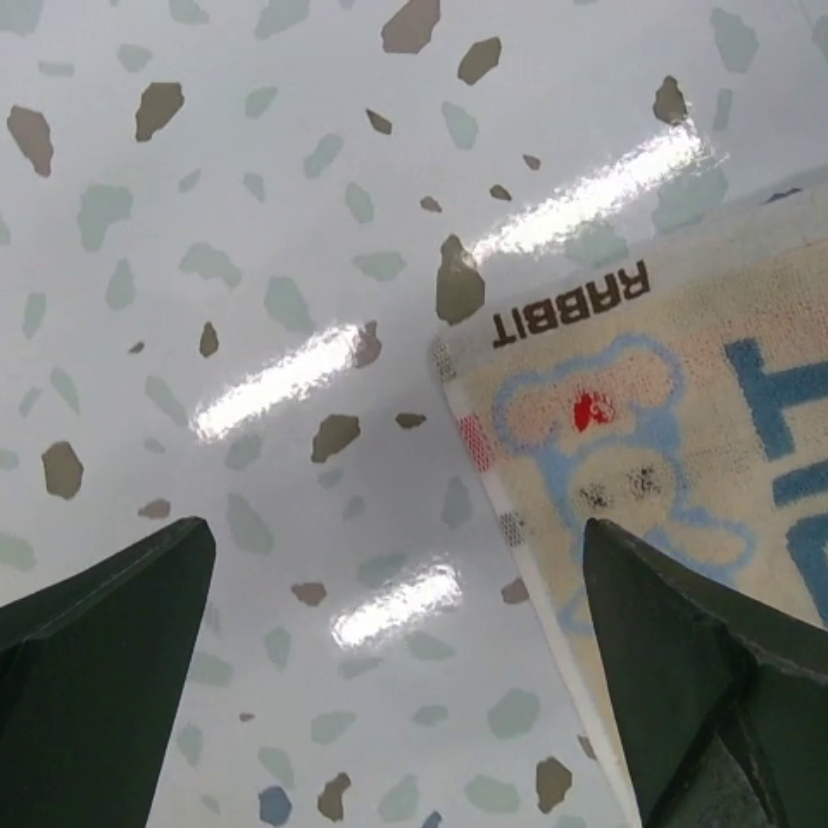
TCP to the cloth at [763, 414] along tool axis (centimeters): 5
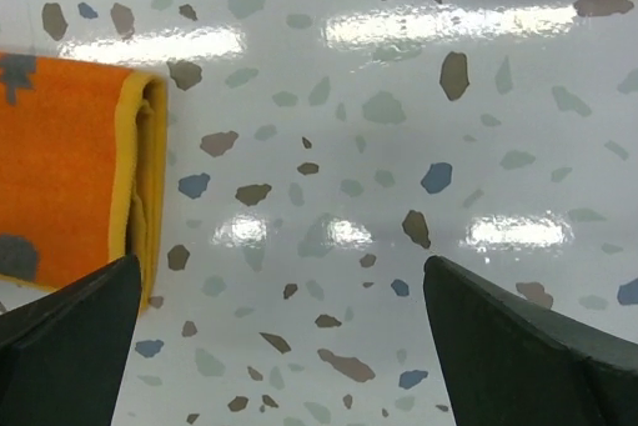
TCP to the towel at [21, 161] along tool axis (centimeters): 10
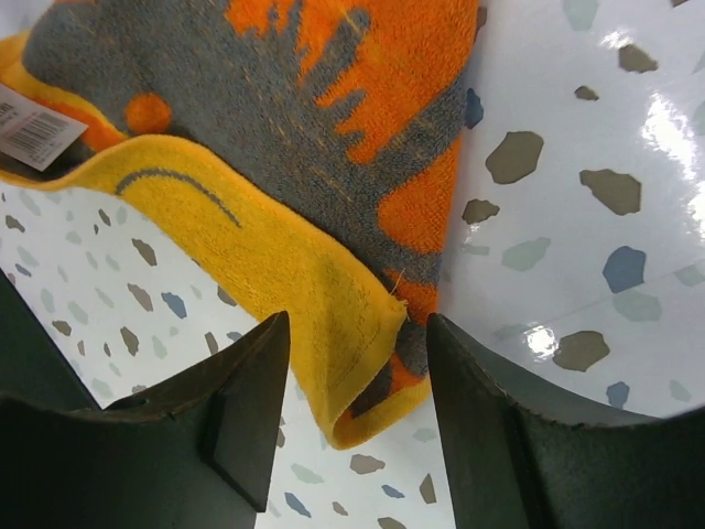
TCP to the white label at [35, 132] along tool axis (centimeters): 8
